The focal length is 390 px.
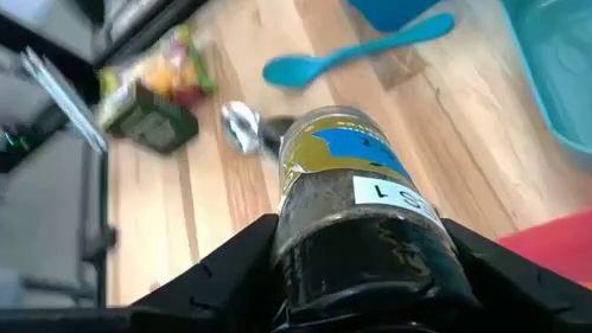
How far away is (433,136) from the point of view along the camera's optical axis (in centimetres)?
27.3

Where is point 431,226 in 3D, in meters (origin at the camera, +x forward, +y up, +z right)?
(0.078, -0.013, 0.028)

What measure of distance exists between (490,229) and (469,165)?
0.147 feet

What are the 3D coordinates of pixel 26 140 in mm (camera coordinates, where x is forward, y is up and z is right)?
(668, 43, -445)

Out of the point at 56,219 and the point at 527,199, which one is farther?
the point at 56,219

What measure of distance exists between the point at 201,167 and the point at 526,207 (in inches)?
12.02

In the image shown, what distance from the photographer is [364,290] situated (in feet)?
0.193

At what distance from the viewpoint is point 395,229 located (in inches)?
2.85

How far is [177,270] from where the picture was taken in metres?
0.381

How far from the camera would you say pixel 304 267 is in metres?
0.068

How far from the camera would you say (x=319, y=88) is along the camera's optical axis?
13.90 inches

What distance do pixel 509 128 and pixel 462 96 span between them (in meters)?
0.042

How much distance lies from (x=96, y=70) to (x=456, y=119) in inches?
19.83

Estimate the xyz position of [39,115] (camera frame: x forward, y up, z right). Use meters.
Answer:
(0.680, 0.086, -0.432)

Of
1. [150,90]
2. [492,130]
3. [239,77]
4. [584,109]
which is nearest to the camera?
[584,109]

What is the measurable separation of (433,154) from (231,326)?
0.763ft

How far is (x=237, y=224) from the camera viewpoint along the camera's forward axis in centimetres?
35.5

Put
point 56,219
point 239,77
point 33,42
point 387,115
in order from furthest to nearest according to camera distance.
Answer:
point 56,219 > point 33,42 > point 239,77 > point 387,115

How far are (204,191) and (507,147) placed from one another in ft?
0.917

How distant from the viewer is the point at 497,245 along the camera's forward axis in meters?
0.081

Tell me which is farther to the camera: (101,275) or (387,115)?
(101,275)

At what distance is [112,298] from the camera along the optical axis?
1.395 ft

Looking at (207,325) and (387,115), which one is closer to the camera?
(207,325)
